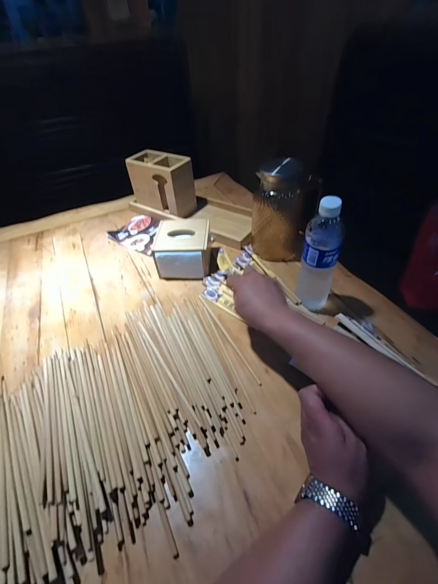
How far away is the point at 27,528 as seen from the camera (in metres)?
0.322

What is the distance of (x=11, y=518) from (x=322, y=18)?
5.961 feet

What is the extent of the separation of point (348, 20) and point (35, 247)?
61.92 inches

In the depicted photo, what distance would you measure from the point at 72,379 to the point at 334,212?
0.497 metres

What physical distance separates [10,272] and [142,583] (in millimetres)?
708

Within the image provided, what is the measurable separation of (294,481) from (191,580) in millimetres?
157

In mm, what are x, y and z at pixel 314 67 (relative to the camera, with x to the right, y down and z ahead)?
(444, -1039, 1313)

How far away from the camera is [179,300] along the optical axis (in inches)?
24.05

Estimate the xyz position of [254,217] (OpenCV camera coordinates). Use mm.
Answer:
(82, -174, 663)

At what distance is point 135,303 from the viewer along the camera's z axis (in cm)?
61.1

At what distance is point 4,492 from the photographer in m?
0.348

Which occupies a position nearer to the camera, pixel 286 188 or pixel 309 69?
pixel 286 188

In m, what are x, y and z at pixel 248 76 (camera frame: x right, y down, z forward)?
(0.138, -1.001, 1.318)

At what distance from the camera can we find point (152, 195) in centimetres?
81.8

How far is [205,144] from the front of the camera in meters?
1.643

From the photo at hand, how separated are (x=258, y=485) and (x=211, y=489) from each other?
0.061 m

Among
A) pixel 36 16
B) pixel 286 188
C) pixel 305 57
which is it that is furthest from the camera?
pixel 305 57

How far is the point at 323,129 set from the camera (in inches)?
57.43

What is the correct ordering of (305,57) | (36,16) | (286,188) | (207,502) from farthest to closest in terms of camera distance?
(305,57) → (36,16) → (286,188) → (207,502)

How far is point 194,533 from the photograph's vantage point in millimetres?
337

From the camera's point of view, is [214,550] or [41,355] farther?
[41,355]

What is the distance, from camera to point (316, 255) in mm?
474
